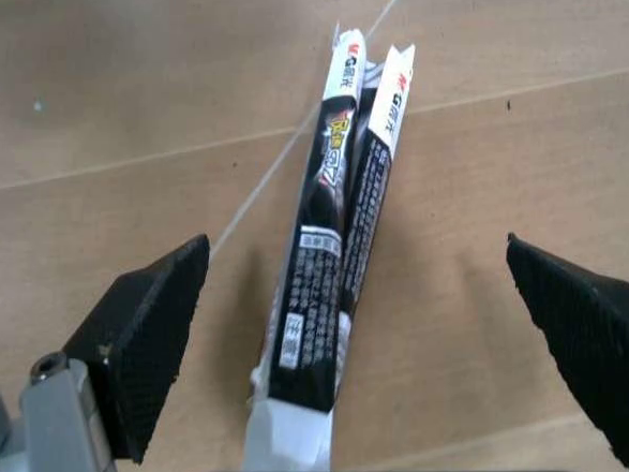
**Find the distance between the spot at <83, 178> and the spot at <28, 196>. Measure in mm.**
32 millimetres

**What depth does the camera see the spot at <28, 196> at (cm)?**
20.0 centimetres

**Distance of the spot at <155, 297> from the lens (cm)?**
8.6 centimetres

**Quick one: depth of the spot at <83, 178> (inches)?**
7.9 inches

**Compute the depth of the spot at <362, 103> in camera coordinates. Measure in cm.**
17.8 centimetres

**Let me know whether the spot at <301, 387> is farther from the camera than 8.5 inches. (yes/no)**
no

